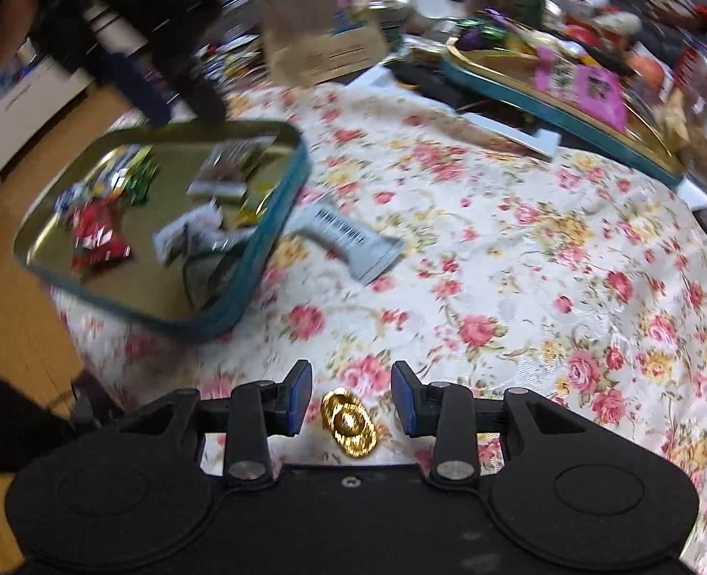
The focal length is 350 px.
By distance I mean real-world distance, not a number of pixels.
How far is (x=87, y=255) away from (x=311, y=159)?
0.226 meters

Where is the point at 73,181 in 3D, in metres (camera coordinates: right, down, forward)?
(-0.348, -0.130, 0.325)

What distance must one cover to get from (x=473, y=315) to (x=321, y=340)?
0.100m

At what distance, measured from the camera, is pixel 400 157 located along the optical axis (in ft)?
1.005

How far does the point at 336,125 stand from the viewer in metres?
0.338

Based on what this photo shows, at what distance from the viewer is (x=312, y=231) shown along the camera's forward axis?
257 mm

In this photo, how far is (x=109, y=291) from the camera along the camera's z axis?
25.6 cm

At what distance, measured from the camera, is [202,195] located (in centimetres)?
29.3

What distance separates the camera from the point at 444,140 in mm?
315

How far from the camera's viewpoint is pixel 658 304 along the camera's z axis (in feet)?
0.691

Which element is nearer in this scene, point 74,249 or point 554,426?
point 554,426

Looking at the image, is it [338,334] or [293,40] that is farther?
[293,40]

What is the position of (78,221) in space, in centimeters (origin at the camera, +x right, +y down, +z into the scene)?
(-25.8, -6.1, 25.6)

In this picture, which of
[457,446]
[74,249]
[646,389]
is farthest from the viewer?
[74,249]

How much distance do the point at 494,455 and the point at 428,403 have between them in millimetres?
125

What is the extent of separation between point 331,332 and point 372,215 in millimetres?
101

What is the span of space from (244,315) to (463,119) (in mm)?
260

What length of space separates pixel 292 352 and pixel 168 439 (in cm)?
16.0

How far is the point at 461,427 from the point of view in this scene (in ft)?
0.232

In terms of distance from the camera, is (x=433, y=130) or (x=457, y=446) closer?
(x=457, y=446)

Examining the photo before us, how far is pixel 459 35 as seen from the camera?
0.304 metres

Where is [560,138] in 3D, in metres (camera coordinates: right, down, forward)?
(0.206, -0.148, 0.289)

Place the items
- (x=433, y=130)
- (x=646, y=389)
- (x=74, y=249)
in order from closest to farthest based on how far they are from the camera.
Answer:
(x=646, y=389) < (x=74, y=249) < (x=433, y=130)
